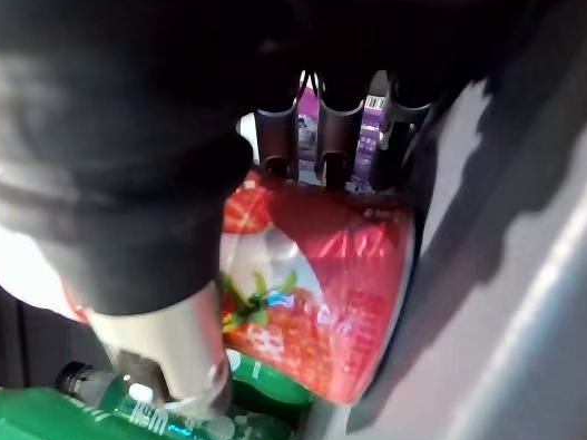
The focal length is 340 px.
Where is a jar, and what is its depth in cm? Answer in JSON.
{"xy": [323, 277], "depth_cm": 8.7}
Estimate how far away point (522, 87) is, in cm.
5.7
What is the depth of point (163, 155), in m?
0.05
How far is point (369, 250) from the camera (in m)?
0.09
